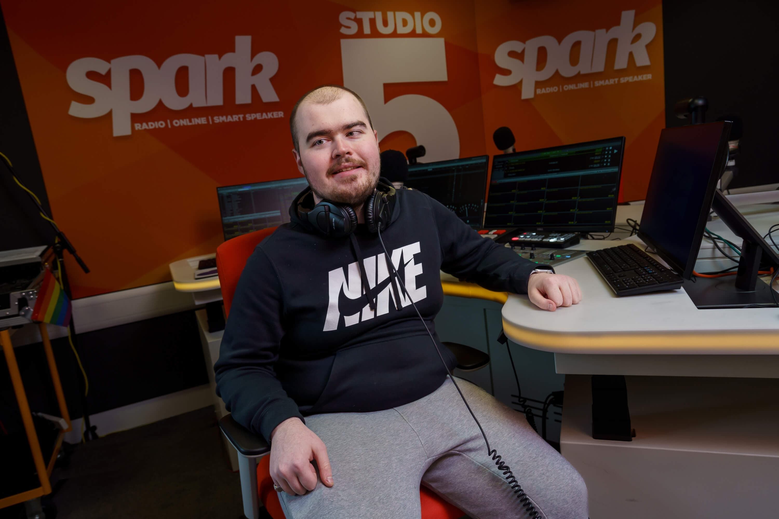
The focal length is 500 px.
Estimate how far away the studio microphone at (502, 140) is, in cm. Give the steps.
Edges: (504, 126), (504, 153)
True span across the line of sight ≈ 12.0 cm
Span in the image = 153 − 126 = 27 px
Depth = focal length × true span ÷ span in the image = 500 × 12.0 ÷ 27 = 222.2 cm
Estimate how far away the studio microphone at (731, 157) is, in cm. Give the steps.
Edges: (724, 115), (726, 189)
True span across the line of sight ≈ 26.3 cm
Span in the image = √((726 − 724)² + (189 − 115)²) = 74 px
Depth = focal length × true span ÷ span in the image = 500 × 26.3 ÷ 74 = 177.7 cm
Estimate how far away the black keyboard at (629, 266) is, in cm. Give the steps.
Edges: (586, 254), (683, 280)
True span across the line of sight ≈ 24.9 cm
Span in the image = √((683 − 586)² + (280 − 254)²) = 100 px
Depth = focal length × true span ÷ span in the image = 500 × 24.9 ÷ 100 = 124.5 cm
